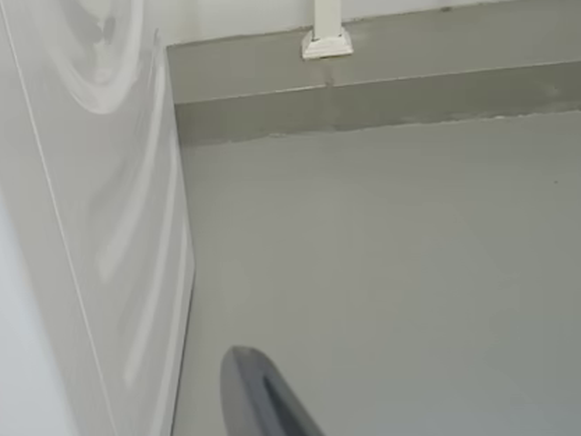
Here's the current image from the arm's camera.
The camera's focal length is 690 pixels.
distance from camera to point (142,426) in millimeters? Tell me briefly.
Depth: 463 mm.
What distance is point (29,117) from the camera at in millimeters? Answer in a sentence.
Point (29,117) sits about 276 mm away.
Where along the depth axis is point (190,297), counting from the camera in millimeters? Answer in a sentence.
That's 730 mm.
Measure how far point (452,160) and point (74,211) are from each other. (Unit: millimeters) Tell me briefly.
Approximately 708 mm.
